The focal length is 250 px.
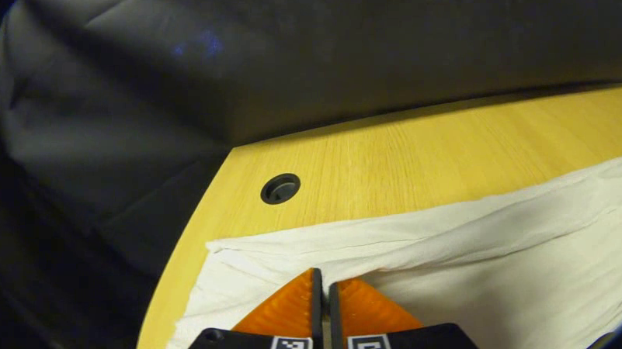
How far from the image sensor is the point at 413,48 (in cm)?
25.6

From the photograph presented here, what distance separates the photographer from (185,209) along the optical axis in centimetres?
46.9

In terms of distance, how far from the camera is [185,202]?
0.463 metres

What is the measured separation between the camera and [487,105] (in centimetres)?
30.7

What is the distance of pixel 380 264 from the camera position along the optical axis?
154mm

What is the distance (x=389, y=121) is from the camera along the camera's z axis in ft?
1.200

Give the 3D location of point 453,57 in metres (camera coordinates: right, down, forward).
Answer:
(0.188, -0.176, 0.255)

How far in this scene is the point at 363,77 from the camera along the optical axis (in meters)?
0.305

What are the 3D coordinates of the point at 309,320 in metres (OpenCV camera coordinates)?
(-0.002, 0.074, 0.093)

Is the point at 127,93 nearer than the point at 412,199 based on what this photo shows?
No

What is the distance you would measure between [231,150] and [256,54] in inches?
9.05

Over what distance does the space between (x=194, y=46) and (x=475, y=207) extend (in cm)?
39.4

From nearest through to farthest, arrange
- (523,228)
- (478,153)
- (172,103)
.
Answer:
(523,228) → (478,153) → (172,103)

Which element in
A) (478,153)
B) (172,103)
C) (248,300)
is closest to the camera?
(248,300)

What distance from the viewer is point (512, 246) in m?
0.137

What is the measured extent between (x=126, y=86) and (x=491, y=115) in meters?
0.587

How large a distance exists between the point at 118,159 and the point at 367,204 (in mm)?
442

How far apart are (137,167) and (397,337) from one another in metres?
0.488

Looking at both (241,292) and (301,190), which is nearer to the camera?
(241,292)

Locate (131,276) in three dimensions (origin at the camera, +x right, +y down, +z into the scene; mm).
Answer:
(-477, 312, 478)

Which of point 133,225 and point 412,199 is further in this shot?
point 133,225

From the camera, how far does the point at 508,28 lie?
195 millimetres

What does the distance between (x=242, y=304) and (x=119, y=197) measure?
15.49 inches
